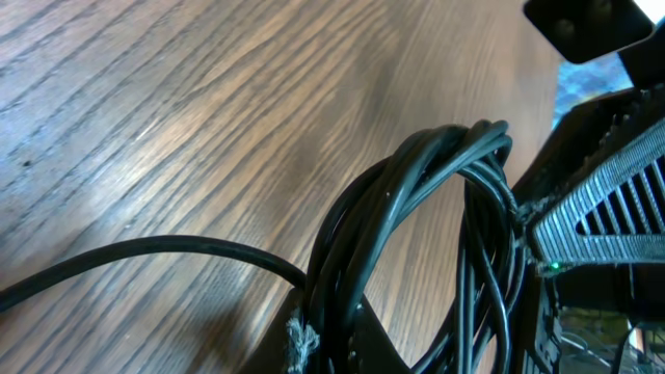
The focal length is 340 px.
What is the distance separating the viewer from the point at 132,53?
0.419 feet

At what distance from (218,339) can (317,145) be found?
0.107 metres

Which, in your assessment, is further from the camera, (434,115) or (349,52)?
(434,115)

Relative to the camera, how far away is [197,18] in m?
0.148

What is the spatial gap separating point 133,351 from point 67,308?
0.088 feet

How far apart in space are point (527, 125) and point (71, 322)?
0.538 m

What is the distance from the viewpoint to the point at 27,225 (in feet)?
0.335

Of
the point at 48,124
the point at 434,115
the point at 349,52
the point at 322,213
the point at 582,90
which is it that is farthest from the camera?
the point at 582,90

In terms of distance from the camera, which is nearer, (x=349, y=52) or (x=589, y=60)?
(x=589, y=60)

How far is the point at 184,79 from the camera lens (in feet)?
0.462

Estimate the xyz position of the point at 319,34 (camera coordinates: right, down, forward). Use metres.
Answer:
(-0.008, -0.091, 0.201)

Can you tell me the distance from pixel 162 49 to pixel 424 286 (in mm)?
222

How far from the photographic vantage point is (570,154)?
0.479 ft

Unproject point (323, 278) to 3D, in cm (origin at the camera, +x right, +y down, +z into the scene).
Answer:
(-0.3, 2.3, 8.6)

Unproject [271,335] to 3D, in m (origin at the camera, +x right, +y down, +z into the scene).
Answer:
(-0.012, 0.029, 0.067)

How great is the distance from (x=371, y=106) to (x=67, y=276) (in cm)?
18.5

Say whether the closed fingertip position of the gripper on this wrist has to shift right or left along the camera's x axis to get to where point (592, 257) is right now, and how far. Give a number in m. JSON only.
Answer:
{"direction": "right", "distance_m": 0.091}

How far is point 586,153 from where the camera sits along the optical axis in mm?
147

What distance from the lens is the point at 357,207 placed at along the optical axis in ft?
0.288

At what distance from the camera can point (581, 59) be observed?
0.521 ft

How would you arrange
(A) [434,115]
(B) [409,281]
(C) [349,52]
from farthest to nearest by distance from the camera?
(A) [434,115], (B) [409,281], (C) [349,52]

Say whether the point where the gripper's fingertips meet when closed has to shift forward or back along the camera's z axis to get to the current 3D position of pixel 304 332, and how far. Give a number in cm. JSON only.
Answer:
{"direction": "back", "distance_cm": 1.7}

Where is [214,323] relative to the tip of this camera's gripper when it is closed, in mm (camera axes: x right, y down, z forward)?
(-48, 22, 44)

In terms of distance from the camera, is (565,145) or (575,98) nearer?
(565,145)

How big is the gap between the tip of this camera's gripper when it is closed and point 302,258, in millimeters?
81

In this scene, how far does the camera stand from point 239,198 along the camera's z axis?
0.153 meters

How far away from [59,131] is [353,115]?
0.149m
